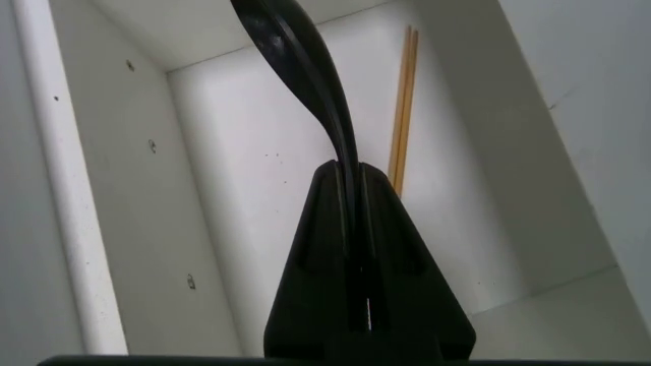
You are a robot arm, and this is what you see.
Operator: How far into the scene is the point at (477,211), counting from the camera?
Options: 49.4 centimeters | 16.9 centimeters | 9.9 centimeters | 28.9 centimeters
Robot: 28.9 centimeters
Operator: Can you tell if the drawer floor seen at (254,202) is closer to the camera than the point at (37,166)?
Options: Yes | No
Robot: No
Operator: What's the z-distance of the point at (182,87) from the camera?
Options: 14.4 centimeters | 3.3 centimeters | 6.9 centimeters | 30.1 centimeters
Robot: 30.1 centimeters
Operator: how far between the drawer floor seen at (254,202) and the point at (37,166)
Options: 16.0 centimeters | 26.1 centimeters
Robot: 16.0 centimeters
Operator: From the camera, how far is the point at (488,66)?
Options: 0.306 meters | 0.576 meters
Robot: 0.306 meters
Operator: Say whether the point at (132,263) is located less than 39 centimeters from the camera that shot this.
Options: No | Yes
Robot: Yes
